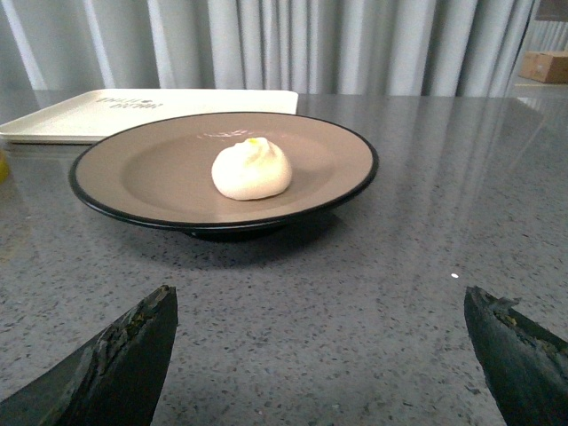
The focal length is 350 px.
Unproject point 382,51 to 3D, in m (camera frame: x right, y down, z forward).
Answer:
(0.189, -0.318, 0.671)

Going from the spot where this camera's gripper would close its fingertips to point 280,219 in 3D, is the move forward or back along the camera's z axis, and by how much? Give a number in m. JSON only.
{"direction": "forward", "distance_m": 0.087}

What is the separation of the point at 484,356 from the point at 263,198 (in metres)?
0.187

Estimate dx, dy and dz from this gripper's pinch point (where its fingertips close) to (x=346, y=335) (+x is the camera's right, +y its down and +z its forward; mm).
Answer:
(24, 37, 78)

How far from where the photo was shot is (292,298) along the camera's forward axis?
20.1cm

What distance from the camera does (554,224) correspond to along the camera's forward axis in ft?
0.903

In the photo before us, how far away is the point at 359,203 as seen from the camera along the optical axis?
302mm

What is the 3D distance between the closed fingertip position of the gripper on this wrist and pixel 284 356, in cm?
8.0

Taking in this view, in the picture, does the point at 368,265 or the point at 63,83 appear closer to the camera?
the point at 368,265

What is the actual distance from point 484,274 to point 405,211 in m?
0.085

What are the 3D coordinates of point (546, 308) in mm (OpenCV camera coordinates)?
(147, 51, 196)

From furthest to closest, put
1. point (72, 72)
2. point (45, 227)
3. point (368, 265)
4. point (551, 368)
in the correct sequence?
point (72, 72) → point (45, 227) → point (368, 265) → point (551, 368)

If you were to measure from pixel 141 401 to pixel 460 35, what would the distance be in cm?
73.4

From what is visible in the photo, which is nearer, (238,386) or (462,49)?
(238,386)

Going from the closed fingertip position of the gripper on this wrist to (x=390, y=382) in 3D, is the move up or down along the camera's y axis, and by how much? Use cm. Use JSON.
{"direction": "down", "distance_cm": 5.1}

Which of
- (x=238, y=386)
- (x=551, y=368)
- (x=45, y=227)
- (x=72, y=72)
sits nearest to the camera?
(x=551, y=368)

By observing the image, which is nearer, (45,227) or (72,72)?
(45,227)

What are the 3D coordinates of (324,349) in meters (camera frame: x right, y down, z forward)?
(0.019, 0.064, 0.171)

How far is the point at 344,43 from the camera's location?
649 mm

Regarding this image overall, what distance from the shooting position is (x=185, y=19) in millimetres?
649

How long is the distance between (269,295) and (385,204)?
147 mm

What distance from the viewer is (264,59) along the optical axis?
65.8 cm

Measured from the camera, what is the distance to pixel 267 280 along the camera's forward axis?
0.705ft

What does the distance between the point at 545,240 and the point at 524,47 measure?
1.778 ft

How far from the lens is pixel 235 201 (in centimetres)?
26.4

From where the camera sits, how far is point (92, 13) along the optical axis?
25.02 inches
